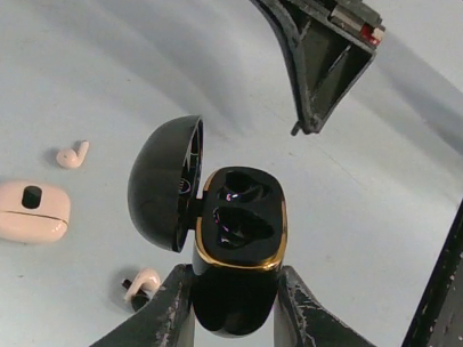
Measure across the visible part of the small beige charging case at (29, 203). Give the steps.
Actual size ≈ 4.3 cm
Endpoints: (24, 242), (33, 183)
Size in the image = √((33 − 24)² + (242 − 183)²) = 60 px
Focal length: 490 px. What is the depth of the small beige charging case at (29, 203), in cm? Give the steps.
Depth = focal length × actual size / size in the image = 490 × 4.3 / 60 = 35.1 cm
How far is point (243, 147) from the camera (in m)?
0.466
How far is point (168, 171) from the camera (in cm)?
12.1
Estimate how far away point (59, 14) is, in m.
0.450
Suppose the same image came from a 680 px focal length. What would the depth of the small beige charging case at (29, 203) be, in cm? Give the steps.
Depth = focal length × actual size / size in the image = 680 × 4.3 / 60 = 48.7 cm
